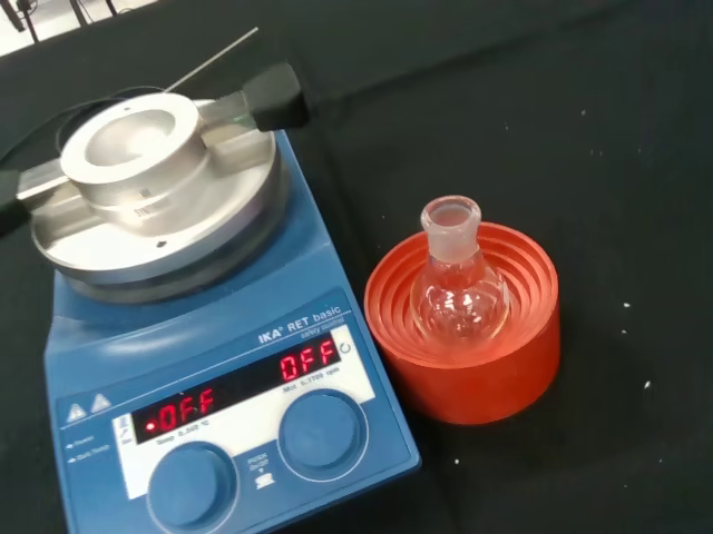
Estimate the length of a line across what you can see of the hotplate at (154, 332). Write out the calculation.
True span ≈ 15.7 cm
Endpoints: (47, 376), (339, 259)
Span in the image = √((339 − 47)² + (376 − 259)²) = 315 px
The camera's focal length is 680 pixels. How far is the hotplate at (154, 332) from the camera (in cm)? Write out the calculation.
Depth = focal length × true span / span in the image = 680 × 15.7 / 315 = 33.9 cm
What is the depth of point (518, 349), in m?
0.301
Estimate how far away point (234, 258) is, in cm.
35.7
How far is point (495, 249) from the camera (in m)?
0.355
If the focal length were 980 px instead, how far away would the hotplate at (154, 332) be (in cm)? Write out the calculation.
Depth = focal length × true span / span in the image = 980 × 15.7 / 315 = 48.8 cm
